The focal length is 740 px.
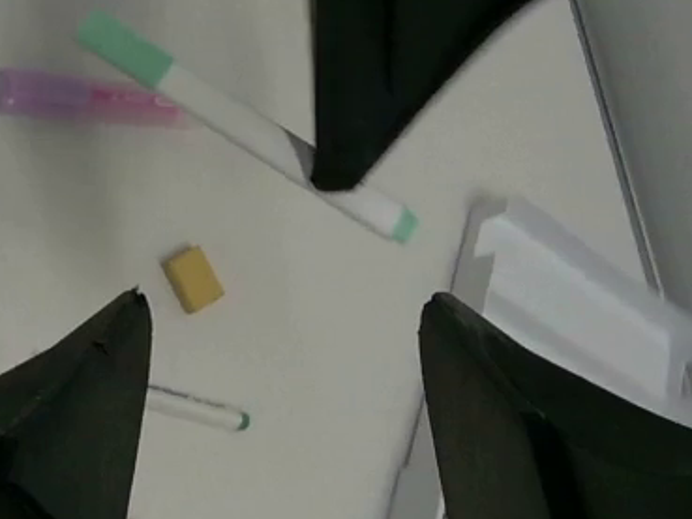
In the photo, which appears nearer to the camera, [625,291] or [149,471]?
[149,471]

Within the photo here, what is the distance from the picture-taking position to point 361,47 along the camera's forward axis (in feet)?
0.69

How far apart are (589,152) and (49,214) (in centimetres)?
47.0

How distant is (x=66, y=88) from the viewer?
381 mm

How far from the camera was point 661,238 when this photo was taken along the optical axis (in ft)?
2.42

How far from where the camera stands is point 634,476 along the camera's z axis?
6.4cm

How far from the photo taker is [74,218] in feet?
1.26

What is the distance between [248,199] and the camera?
0.45 metres

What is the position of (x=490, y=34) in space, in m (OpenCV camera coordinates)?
(0.041, -0.064, 0.209)

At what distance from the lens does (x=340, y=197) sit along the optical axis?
23.4 cm

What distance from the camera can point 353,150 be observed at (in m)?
0.22

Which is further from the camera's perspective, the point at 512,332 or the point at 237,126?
the point at 512,332

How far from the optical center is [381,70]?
0.21m

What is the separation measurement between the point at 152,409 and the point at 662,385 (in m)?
0.46

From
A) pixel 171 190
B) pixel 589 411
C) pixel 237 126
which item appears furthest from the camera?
pixel 171 190

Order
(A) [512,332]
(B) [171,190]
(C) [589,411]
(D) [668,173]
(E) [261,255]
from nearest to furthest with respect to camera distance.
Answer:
(C) [589,411] → (B) [171,190] → (E) [261,255] → (A) [512,332] → (D) [668,173]

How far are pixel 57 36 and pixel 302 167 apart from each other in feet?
0.78

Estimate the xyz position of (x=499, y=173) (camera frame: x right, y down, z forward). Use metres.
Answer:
(0.120, -0.068, 0.584)

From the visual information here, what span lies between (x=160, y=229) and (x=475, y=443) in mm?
327

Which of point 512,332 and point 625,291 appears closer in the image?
point 512,332

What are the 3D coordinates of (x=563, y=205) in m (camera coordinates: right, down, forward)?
(0.180, -0.046, 0.624)

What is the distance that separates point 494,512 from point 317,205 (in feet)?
1.26

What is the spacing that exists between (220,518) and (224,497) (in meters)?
0.01
